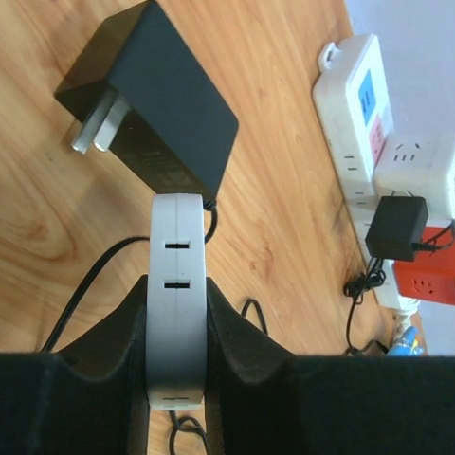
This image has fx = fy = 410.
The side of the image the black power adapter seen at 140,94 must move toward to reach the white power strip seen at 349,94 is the right.
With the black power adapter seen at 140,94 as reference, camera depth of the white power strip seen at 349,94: farther.
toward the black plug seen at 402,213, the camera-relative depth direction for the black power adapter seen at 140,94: farther
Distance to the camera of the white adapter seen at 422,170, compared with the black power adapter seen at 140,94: farther.
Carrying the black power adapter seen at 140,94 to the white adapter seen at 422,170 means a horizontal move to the right in the frame.
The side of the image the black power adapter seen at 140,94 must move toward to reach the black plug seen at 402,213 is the right.
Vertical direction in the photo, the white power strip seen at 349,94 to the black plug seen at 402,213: down.
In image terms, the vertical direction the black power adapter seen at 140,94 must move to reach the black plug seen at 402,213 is down.
